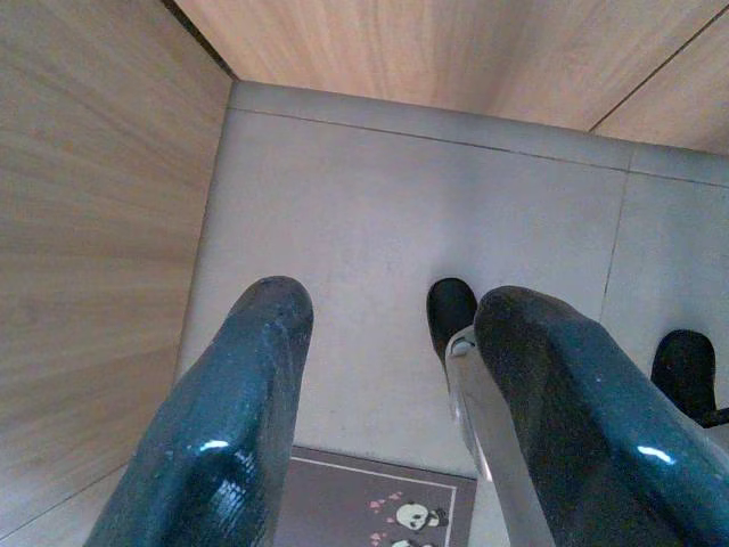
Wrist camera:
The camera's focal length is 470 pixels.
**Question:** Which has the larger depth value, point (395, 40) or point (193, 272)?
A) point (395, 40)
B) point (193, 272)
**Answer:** B

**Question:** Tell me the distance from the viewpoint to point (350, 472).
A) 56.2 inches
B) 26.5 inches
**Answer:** B

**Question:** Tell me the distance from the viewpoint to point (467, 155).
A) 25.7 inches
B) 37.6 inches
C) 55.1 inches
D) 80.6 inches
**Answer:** A

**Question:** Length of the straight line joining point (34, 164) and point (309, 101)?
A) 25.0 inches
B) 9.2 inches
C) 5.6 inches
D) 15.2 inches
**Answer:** D

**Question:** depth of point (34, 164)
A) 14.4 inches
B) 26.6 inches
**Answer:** A

